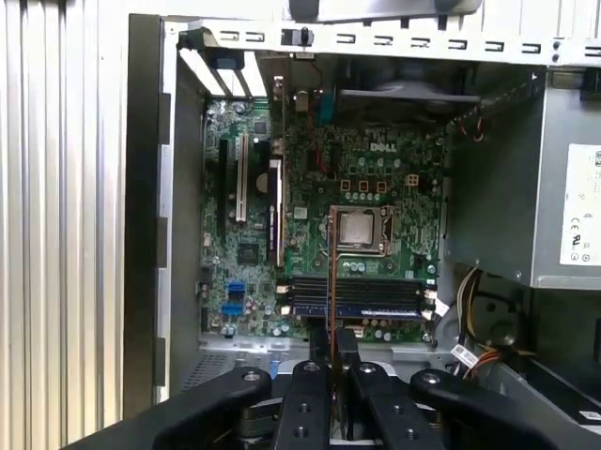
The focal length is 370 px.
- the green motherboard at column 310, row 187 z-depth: 38 centimetres
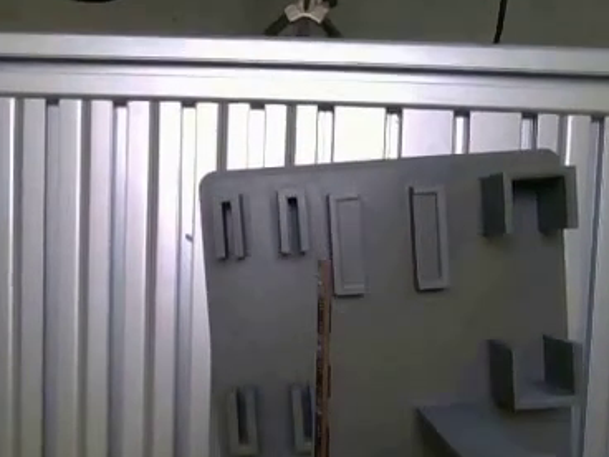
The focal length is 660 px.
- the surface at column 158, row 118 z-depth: 38 centimetres
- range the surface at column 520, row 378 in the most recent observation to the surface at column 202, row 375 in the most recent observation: 18 centimetres
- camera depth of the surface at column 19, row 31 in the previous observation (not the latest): 38 centimetres
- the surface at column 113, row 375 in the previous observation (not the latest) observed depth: 41 centimetres
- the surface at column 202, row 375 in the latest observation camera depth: 38 centimetres
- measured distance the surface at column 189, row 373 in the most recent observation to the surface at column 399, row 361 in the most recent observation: 12 centimetres
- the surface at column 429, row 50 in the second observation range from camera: 39 centimetres
